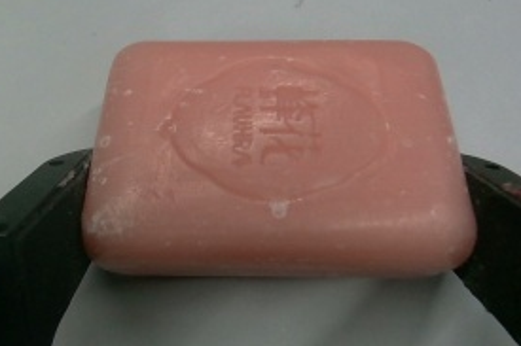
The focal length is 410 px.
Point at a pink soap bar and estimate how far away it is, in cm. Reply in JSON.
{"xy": [277, 167], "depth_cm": 7.4}
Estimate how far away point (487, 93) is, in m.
0.121
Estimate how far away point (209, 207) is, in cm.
7.2
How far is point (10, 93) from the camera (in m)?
0.124
